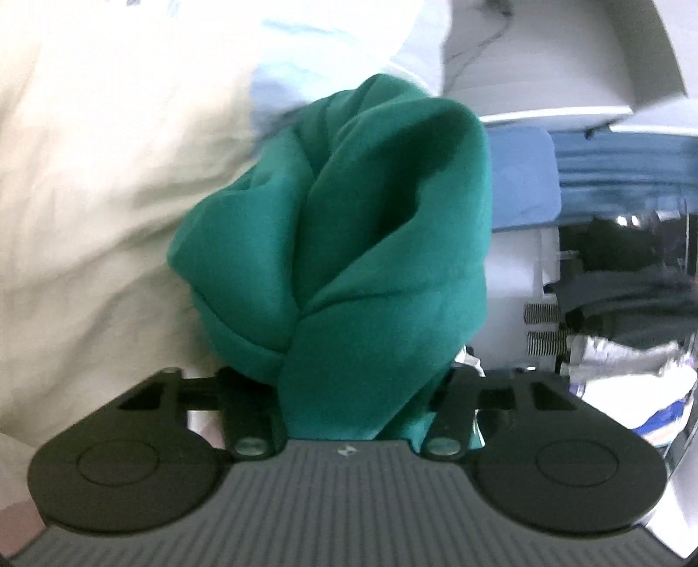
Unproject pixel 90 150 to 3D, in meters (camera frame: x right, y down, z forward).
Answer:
(-0.106, -0.052, 0.095)

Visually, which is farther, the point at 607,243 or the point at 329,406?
the point at 607,243

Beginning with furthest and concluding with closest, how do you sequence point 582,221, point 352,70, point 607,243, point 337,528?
point 582,221 > point 607,243 > point 352,70 > point 337,528

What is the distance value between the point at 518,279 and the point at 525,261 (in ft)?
0.46

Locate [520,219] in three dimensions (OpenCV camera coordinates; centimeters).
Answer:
(66.8, -22.5, 113.9)

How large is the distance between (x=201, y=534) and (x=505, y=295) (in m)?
2.46

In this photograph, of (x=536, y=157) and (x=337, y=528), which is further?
(x=536, y=157)

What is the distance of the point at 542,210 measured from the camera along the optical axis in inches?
43.14

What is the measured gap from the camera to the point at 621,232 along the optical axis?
1323mm

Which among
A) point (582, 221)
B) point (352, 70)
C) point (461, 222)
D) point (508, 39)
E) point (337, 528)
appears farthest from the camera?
point (582, 221)

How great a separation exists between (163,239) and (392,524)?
0.14 meters

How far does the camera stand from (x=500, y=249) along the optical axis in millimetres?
2141

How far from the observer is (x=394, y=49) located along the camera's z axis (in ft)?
0.97

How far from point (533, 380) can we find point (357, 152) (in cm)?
8.6

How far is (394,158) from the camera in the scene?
3.53 inches

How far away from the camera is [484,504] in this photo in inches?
1.68

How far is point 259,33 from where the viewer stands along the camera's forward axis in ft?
0.59

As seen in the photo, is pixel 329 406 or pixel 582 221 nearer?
pixel 329 406

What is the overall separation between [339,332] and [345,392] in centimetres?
1.7

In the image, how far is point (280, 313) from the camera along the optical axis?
0.288ft

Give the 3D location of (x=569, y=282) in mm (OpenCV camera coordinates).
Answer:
(915, 24, 1140)

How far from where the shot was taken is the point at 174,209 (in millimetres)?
139

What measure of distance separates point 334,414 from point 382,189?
6.5 cm
